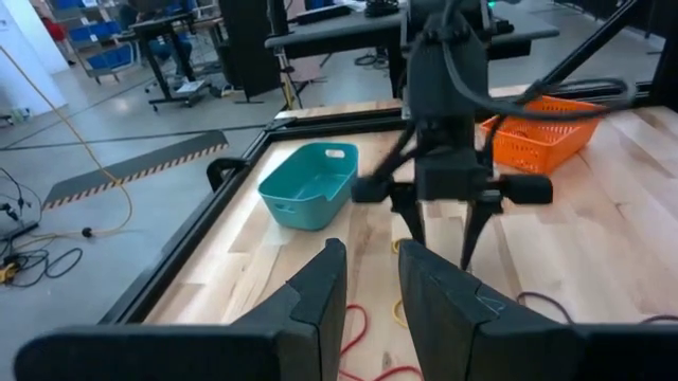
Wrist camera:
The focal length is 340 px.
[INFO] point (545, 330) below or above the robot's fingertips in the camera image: below
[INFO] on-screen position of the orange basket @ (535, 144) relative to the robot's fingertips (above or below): above
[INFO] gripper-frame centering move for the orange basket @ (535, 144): 24.5cm right, then 3.7cm down
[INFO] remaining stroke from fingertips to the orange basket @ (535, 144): 35.2cm
